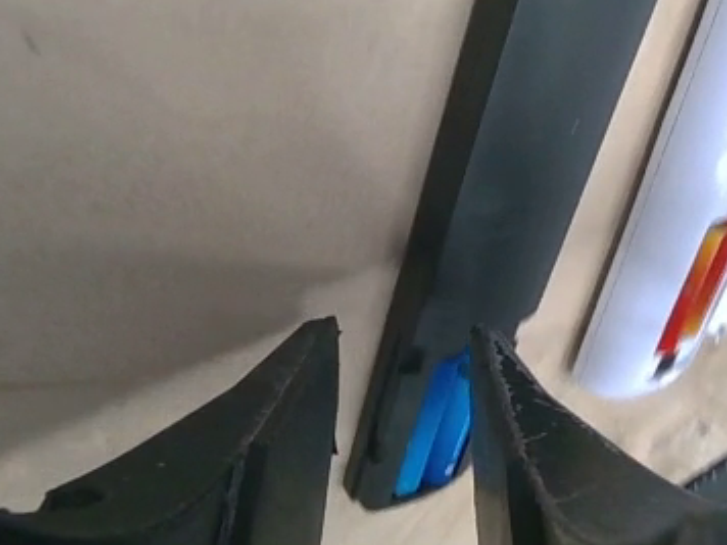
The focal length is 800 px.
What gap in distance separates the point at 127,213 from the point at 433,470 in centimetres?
11.2

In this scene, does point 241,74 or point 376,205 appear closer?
point 241,74

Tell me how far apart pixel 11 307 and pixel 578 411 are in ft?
0.637

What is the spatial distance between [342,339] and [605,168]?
0.255 ft

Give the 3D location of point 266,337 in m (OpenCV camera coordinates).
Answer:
(-0.018, 0.012, 0.156)

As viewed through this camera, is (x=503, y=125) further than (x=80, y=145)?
Yes

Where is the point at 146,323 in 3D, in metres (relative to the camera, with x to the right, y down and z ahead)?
(-0.036, 0.008, 0.137)

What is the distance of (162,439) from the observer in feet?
0.308

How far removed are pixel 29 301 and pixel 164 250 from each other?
0.021 meters

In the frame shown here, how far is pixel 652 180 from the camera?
194mm

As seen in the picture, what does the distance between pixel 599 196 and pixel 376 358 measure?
0.228 feet

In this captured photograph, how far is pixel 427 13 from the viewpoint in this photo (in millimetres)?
131

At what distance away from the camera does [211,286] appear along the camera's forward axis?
0.141 metres

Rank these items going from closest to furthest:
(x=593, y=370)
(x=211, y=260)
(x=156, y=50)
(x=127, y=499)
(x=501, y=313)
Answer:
(x=127, y=499)
(x=156, y=50)
(x=211, y=260)
(x=501, y=313)
(x=593, y=370)

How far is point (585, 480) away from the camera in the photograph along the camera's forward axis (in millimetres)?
78

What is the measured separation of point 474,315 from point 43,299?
8.6cm

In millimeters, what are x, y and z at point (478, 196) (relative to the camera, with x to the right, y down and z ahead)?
(22, -14, 149)

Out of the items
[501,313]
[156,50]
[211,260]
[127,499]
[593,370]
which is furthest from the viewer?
[593,370]

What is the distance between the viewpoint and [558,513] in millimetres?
66

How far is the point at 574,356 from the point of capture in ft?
0.786

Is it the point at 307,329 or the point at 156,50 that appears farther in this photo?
the point at 307,329

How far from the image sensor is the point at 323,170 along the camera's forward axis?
0.140 m

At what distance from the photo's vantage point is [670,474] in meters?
0.371
